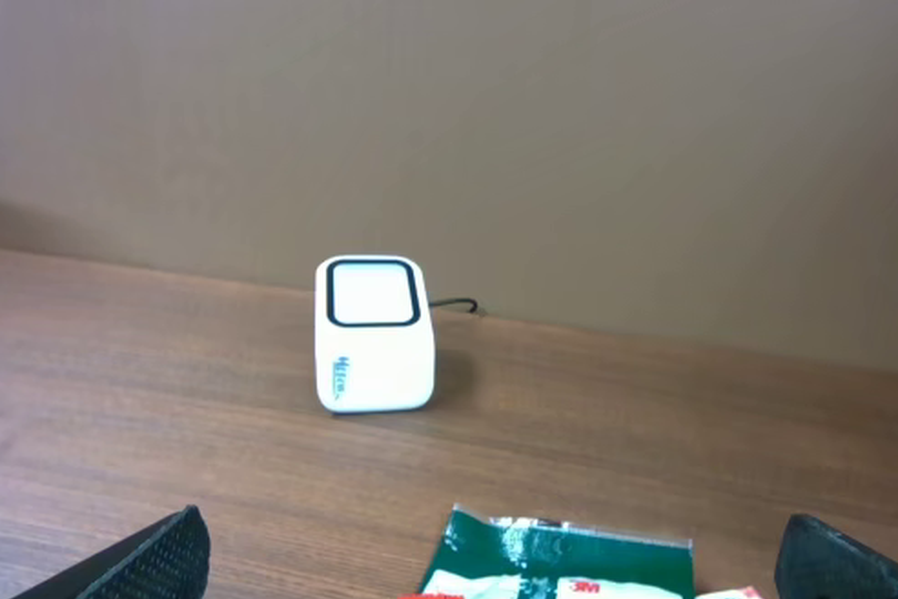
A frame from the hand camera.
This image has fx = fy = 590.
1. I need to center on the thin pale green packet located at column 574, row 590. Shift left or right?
Right.
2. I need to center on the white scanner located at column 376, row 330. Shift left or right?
Left.
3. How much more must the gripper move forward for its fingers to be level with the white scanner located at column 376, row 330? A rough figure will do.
33 cm.
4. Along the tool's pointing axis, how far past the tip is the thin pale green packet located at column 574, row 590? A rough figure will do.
14 cm.
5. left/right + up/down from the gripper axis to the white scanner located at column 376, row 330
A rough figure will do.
9 cm to the left, 12 cm down.
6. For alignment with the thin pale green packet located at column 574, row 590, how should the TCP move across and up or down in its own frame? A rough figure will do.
4 cm to the right, 17 cm down.
